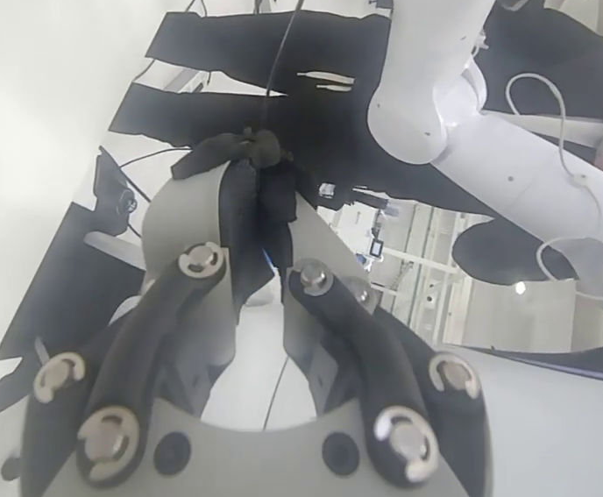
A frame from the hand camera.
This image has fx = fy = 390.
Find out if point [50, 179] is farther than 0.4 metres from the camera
No.
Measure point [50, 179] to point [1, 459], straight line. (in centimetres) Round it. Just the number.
144
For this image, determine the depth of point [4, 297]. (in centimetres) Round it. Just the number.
31
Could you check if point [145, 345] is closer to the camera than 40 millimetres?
No.
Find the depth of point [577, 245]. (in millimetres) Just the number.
455
